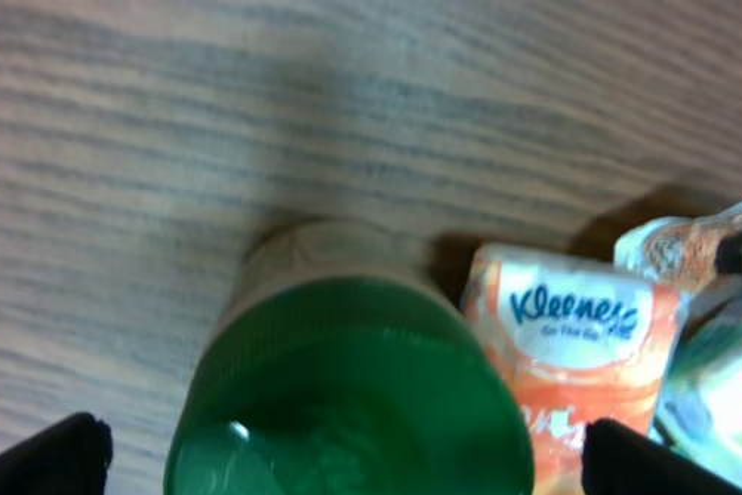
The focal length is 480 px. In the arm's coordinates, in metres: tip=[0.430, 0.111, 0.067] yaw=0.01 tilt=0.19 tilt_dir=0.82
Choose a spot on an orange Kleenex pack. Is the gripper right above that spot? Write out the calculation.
Orange Kleenex pack: pixel (575, 320)
Going straight down, the gripper lands at: (354, 441)
Error right in the image ≈ 0.057 m
Error up in the image ≈ 0.014 m
Image right, in the arm's axes = (cos(yaw), sin(yaw)) = (cos(0.01), sin(0.01)) = (1.000, 0.010)
Image up, in the arm's axes = (-sin(yaw), cos(yaw)) = (-0.010, 1.000)
Move = error right * image right + error up * image up = 0.057 * (1.000, 0.010) + 0.014 * (-0.010, 1.000) = (0.057, 0.015) m
New position = tip + move = (0.430, 0.111) + (0.057, 0.015) = (0.487, 0.126) m
Distance to move = sqrt(0.057^2 + 0.015^2) = 0.059 m
Lined up (within 0.02 m)? 0.059 >= 0.02, so no
